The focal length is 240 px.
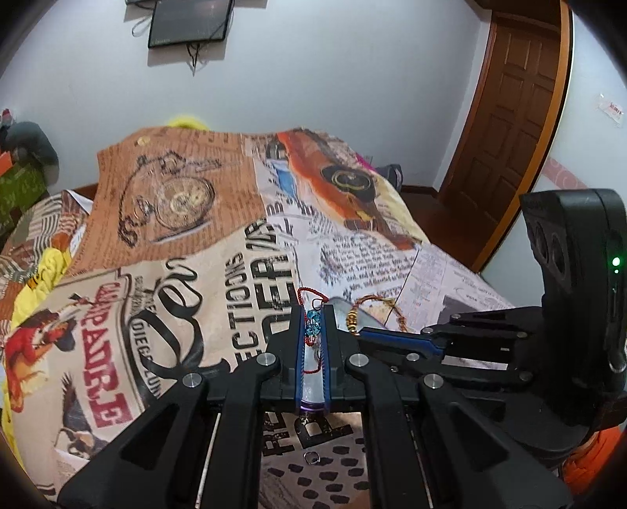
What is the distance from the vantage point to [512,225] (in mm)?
875

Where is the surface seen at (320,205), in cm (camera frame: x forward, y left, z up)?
(52.7, -1.4, 10.3)

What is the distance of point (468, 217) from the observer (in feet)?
5.589

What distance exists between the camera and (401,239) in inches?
13.66

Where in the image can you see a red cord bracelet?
(309, 297)

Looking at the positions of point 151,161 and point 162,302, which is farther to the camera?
point 151,161

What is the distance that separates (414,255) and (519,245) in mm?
994

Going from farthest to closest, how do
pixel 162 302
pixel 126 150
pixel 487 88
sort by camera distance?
pixel 487 88 > pixel 126 150 > pixel 162 302

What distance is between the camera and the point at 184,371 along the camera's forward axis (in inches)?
5.90

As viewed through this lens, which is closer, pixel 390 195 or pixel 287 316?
pixel 287 316

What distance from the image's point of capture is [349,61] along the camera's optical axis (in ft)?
3.499

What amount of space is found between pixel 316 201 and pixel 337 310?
37.0 centimetres

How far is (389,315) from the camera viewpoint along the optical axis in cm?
23.3

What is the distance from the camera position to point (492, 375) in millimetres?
66

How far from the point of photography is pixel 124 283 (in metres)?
0.271

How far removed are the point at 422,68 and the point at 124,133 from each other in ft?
6.281

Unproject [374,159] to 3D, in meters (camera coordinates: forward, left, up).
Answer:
(1.634, -0.440, 0.682)

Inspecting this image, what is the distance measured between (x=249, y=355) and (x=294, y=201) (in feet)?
1.034
